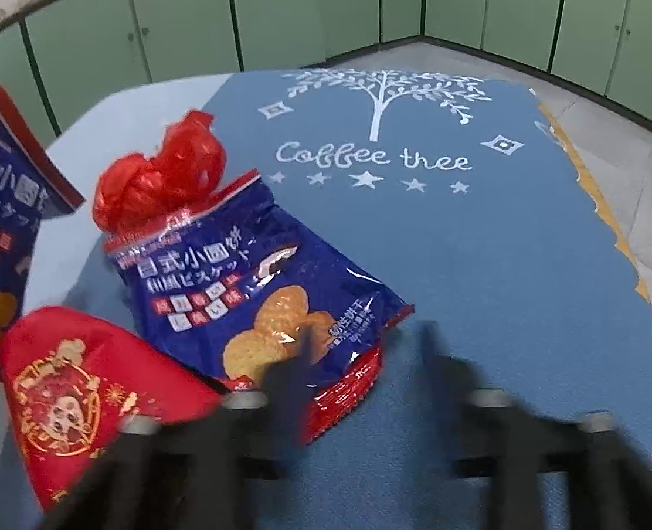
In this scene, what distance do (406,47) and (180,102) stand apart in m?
2.17

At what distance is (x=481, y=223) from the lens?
0.601 feet

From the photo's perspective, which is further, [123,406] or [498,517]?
[123,406]

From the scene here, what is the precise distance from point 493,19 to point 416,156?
215.5 cm

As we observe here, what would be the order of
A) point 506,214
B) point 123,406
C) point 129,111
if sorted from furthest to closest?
point 129,111, point 506,214, point 123,406

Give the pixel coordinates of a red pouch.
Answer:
(72, 397)

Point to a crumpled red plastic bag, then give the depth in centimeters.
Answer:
(161, 179), 16.0 centimeters

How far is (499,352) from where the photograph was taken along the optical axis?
0.13m

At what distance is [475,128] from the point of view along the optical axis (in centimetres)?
25.0

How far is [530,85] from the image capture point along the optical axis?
1541mm

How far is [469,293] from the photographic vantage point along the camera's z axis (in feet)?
0.51

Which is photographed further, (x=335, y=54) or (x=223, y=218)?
(x=335, y=54)

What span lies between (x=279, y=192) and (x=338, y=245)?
0.191 ft

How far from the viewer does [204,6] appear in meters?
1.16

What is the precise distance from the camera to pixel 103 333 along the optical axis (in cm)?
11.5

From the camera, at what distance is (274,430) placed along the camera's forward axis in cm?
7.8

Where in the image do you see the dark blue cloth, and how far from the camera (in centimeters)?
(482, 250), 17.1 centimeters

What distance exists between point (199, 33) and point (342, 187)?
1490 mm

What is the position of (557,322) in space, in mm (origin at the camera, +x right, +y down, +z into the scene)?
(105, 28, 139)

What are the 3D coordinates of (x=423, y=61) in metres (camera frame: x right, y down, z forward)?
(0.546, -1.183, 1.796)
